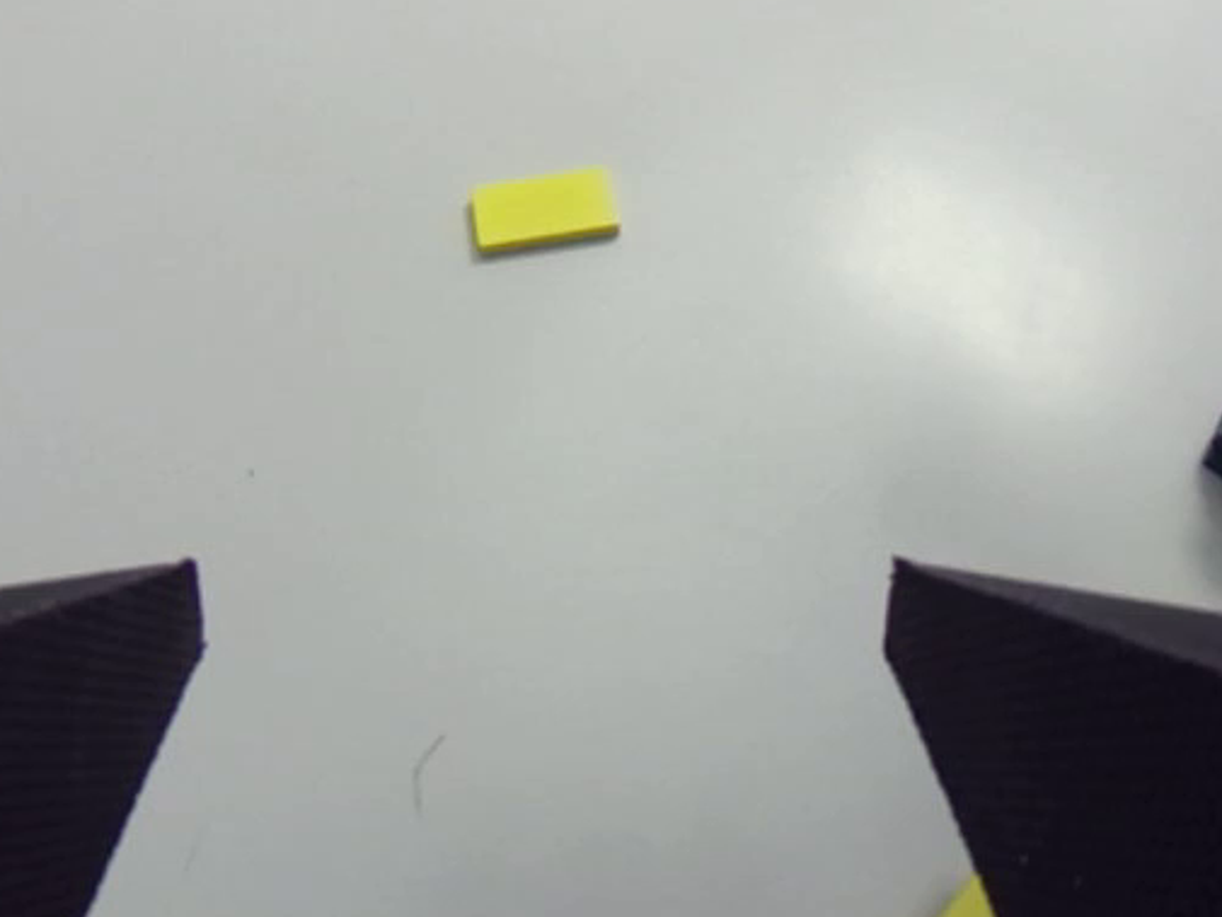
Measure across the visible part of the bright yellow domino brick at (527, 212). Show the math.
True size ≈ 4.2 cm
Endpoints: (474, 221), (612, 200)
Size in pixels = sqrt((612 - 474)^2 + (221 - 200)^2) = 140 px
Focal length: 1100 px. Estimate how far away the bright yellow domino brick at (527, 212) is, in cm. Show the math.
Distance = focal length * true size / size in pixels = 1100 * 4.2 / 140 = 33.0 cm
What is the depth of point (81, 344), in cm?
32.0
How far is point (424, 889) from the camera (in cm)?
24.0
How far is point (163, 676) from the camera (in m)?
0.097
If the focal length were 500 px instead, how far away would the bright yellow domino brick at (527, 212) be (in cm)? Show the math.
Distance = focal length * true size / size in pixels = 500 * 4.2 / 140 = 15.0 cm
